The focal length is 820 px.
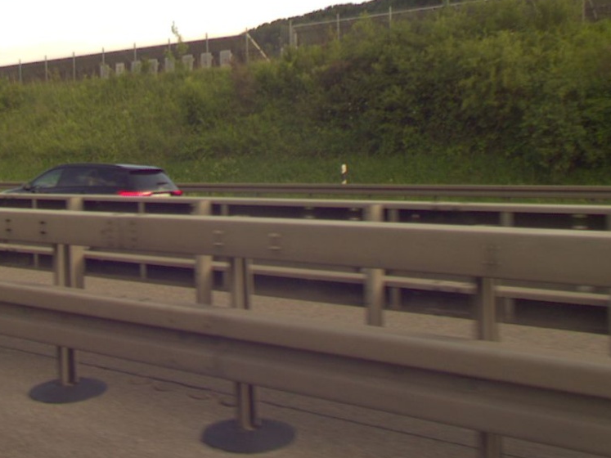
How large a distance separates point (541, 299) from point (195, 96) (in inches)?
1239

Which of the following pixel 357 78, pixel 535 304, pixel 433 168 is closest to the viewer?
pixel 535 304

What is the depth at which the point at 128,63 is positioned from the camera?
4646 centimetres

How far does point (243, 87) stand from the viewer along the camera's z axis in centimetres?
3452

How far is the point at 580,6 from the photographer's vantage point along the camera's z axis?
29127mm

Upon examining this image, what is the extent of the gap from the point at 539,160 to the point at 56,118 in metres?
26.2

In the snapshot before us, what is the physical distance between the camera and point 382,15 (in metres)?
35.4

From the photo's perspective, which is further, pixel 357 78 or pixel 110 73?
pixel 110 73

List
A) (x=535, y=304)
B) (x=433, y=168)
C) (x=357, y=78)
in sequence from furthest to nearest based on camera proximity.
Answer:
(x=357, y=78) → (x=433, y=168) → (x=535, y=304)

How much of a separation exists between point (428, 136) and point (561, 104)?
488cm

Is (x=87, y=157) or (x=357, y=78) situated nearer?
(x=357, y=78)

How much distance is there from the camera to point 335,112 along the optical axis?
99.4 feet

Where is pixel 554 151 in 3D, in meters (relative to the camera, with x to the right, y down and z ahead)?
(7.06, -2.23, 25.18)

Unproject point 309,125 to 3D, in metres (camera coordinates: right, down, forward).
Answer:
(0.08, -3.85, 31.44)

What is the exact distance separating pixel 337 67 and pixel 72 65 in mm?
24050

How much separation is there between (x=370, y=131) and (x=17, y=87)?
85.5ft

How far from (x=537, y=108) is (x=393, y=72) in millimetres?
6201

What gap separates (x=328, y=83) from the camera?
102ft

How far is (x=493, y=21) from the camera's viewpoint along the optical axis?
29.6 metres

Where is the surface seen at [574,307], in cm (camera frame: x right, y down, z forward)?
(141, 40, 476)

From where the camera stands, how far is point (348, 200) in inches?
204

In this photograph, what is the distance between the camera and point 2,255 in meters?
7.29
